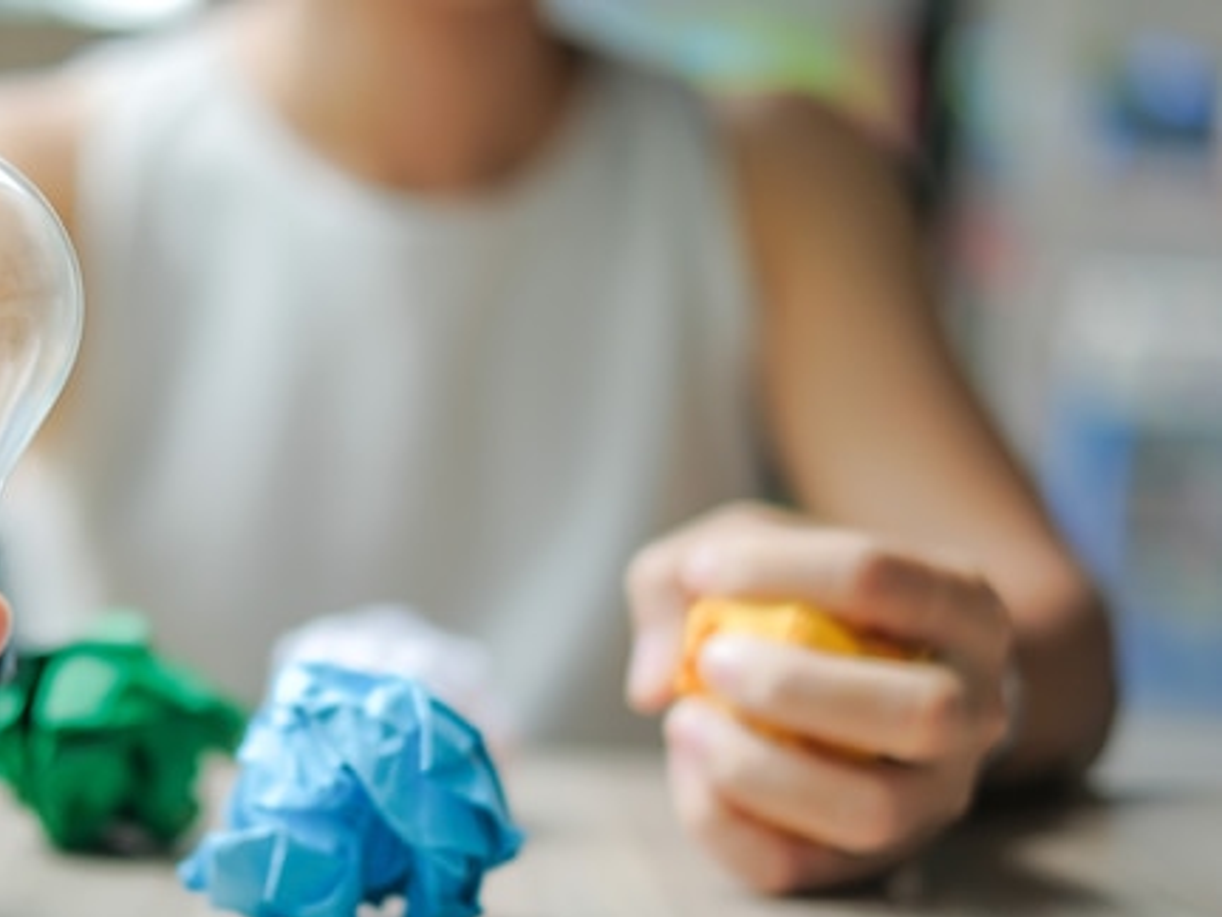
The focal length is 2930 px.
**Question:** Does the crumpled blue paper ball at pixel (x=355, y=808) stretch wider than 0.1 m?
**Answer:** no

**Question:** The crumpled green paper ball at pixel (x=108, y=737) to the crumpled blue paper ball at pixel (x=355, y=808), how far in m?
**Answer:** about 0.088 m

